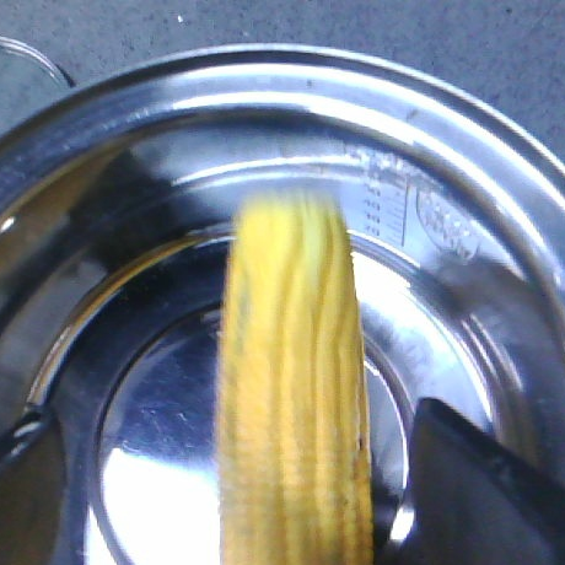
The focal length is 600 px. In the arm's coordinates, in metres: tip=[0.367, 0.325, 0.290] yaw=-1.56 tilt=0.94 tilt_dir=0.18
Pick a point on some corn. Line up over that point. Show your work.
Corn: at (291, 412)
Spot straight below the gripper: (267, 486)
Offset right in the picture ≈ 0.008 m
Offset up in the picture ≈ 0.017 m
Picture right, in the arm's axes = (cos(yaw), sin(yaw)) = (cos(-1.56), sin(-1.56)) = (0.011, -1.000)
Picture up, in the arm's axes = (-sin(yaw), cos(yaw)) = (1.000, 0.011)
Move = offset right × picture right + offset up × picture up = 0.008 × (0.011, -1.000) + 0.017 × (1.000, 0.011) = (0.017, -0.008) m
Goal = tip + move = (0.367, 0.325) + (0.017, -0.008) = (0.384, 0.317) m
Length of the move = √(0.017² + (-0.008)²) = 0.019 m
Lined up to begin with (within 0.02 m)? 0.019 < 0.02, so yes
